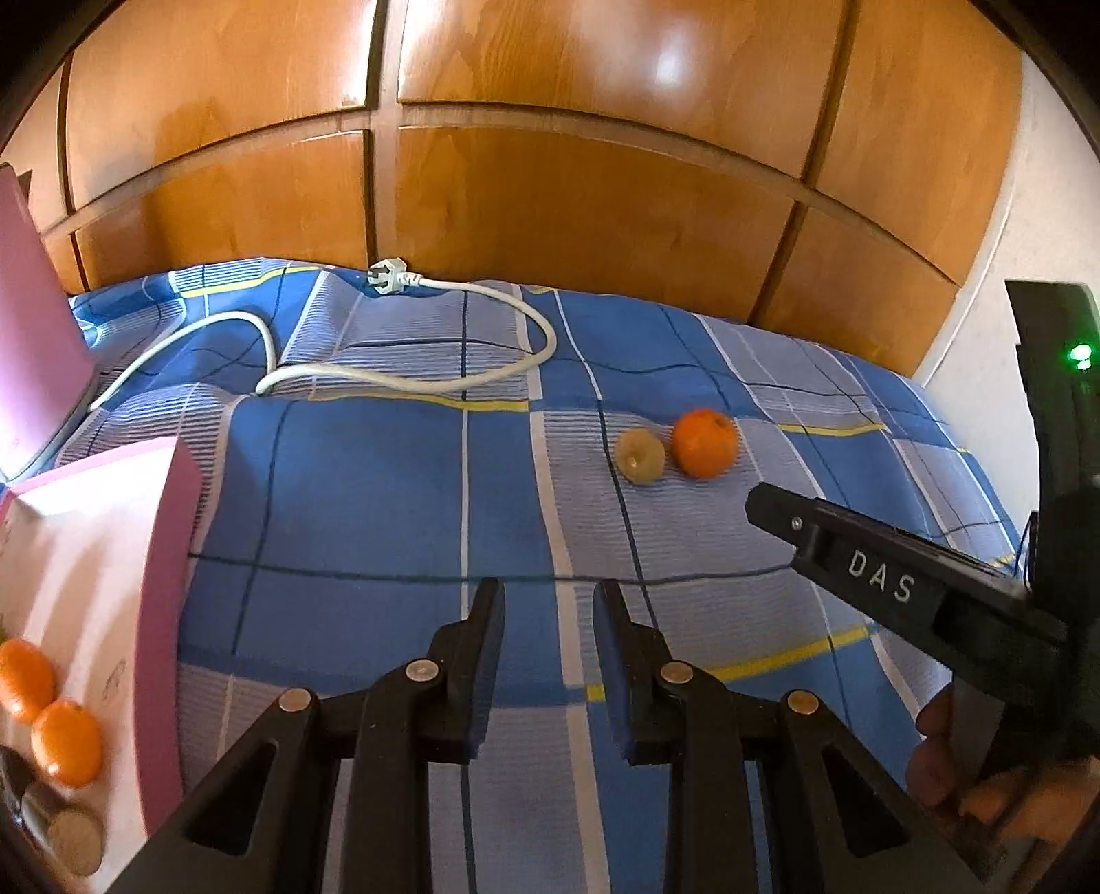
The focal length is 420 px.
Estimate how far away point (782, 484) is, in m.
0.226
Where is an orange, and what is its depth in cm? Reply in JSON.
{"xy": [705, 436], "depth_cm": 20.8}
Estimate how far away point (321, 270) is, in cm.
27.7
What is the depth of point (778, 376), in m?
0.314
